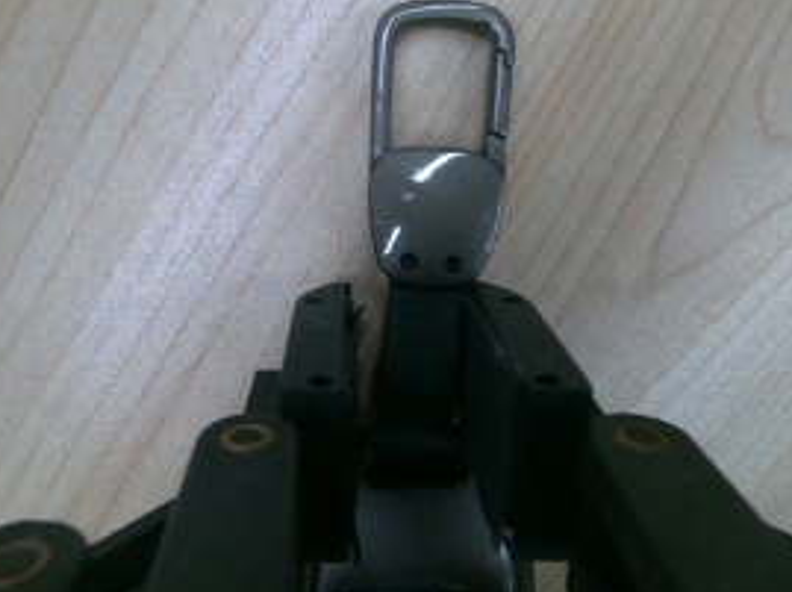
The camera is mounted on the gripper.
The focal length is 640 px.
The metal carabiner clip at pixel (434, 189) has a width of 21 millimetres.
